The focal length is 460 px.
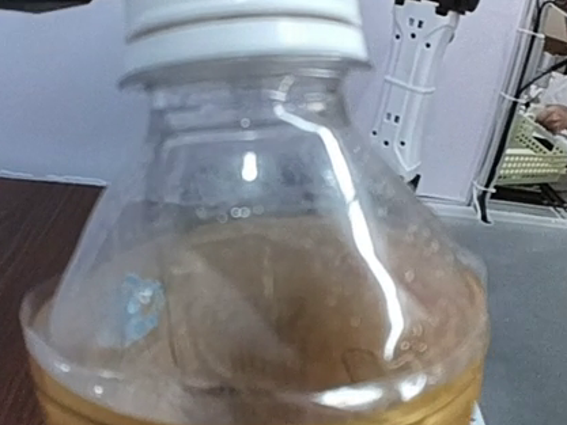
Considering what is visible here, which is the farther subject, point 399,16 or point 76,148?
point 76,148

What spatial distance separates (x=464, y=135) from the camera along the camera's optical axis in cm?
72.6

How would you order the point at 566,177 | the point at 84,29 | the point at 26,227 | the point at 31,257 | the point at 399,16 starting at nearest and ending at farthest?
the point at 399,16 < the point at 31,257 < the point at 26,227 < the point at 84,29 < the point at 566,177

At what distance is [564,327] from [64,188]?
0.775 m

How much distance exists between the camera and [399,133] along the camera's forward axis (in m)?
0.468

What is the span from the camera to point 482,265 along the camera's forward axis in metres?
0.633

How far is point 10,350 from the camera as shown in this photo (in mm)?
392

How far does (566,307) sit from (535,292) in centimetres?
5.4

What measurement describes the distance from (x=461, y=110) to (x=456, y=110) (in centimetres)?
1.0

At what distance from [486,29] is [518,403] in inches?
21.35

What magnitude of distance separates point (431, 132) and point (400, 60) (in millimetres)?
308

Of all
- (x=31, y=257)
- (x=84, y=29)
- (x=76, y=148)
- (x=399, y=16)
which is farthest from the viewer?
(x=76, y=148)

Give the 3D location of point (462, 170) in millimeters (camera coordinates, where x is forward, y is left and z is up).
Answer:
(760, -315, 74)

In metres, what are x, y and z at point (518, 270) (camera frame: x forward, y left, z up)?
(0.632, -0.359, -0.089)

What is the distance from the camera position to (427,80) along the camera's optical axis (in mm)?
441

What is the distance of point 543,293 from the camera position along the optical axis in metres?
0.586

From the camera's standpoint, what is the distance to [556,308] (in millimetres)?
558

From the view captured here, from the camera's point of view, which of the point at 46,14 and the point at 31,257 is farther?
the point at 46,14

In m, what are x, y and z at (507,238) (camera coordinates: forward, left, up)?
(0.714, -0.381, -0.044)

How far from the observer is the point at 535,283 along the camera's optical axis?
1.994ft

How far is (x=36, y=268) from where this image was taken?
1.670 feet

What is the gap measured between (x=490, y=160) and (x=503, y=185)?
0.676 ft
